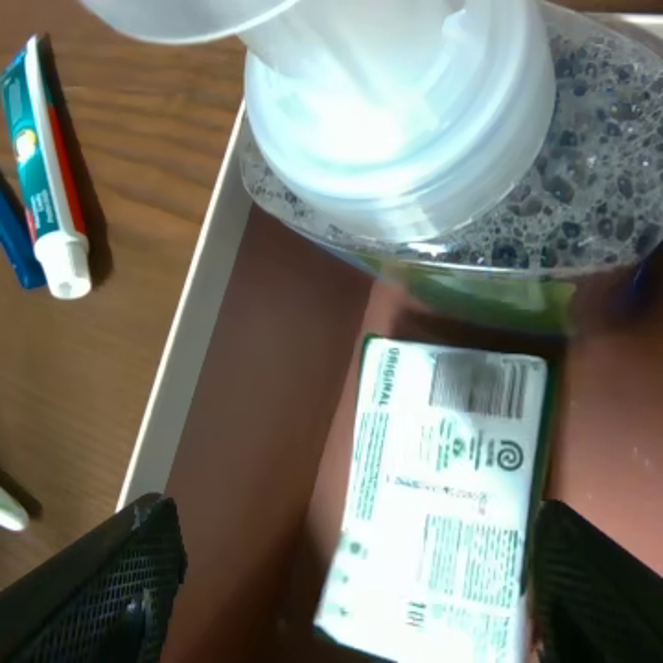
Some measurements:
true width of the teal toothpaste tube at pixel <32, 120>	23 mm
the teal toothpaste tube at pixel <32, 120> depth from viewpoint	273 mm
